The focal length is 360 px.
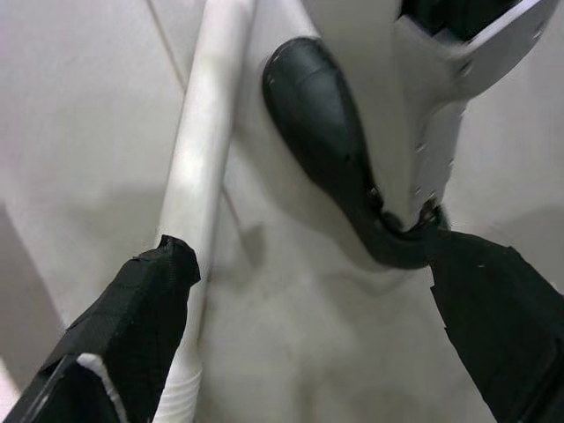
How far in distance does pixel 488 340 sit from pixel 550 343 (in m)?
0.014

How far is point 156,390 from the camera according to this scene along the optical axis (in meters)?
0.078

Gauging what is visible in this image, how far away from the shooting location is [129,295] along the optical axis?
0.071 meters

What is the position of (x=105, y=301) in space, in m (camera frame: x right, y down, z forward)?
(-0.035, 0.018, 0.071)

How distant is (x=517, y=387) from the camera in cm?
6.8

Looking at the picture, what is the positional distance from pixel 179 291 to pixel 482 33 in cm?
11.8

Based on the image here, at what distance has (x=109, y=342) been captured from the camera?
0.202 ft

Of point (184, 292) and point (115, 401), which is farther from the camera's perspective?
point (184, 292)

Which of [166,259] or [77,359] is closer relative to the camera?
[77,359]

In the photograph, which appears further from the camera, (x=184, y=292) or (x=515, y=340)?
(x=184, y=292)

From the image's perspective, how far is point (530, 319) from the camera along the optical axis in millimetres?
65

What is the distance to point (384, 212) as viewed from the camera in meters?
0.308

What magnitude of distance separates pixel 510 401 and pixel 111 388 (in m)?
0.074

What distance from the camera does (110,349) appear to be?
0.061 meters

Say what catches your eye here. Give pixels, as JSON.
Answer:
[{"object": "white tube", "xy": [197, 202]}]

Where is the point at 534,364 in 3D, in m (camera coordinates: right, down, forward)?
(0.044, 0.027, 0.064)

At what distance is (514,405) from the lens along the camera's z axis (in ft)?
0.226
